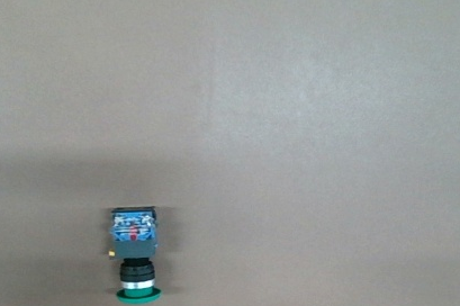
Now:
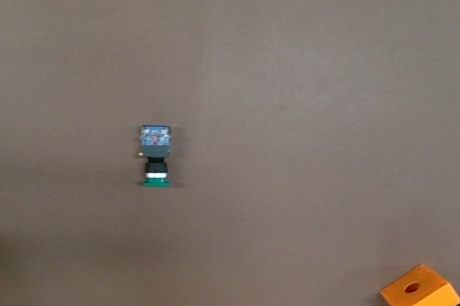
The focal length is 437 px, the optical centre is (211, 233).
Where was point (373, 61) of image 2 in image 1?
[456, 96]
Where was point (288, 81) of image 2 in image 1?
[331, 131]
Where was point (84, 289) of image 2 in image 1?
out of view
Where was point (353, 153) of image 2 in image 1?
[428, 230]
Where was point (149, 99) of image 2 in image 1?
[120, 167]
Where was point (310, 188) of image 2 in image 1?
[367, 283]
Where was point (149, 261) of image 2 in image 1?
out of view
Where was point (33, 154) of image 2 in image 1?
out of view
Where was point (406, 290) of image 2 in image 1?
out of view
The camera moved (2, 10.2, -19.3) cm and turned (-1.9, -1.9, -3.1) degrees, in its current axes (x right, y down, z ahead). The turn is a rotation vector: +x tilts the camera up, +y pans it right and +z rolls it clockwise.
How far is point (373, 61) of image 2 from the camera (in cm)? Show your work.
Same point in image 1: (456, 96)
Lens distortion: small
Corrected for the turn = (456, 96) rotated by (1.9, 1.9, 3.1) degrees = (486, 91)
Parallax in x = 486 - 373 = 113 px
Pixels from centre = 486 - 211 = 275 px
Depth = (focal length · move right - pixels from centre · move ahead) / parallax = (437 · 2 - 275 · (-19.3)) / 113 = (874 - (-5307.5)) / 113 = 6181.5 / 113 = 54.7 cm
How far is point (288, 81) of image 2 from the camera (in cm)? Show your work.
Same point in image 1: (331, 131)
Lens distortion: small
Corrected for the turn = (331, 131) rotated by (1.9, 1.9, 3.1) degrees = (354, 122)
Parallax in x = 354 - 288 = 66 px
Pixels from centre = 354 - 211 = 143 px
Depth = (focal length · move right - pixels from centre · move ahead) / parallax = (437 · 2 - 143 · (-19.3)) / 66 = (874 - (-2759.9)) / 66 = 3633.9 / 66 = 55.1 cm
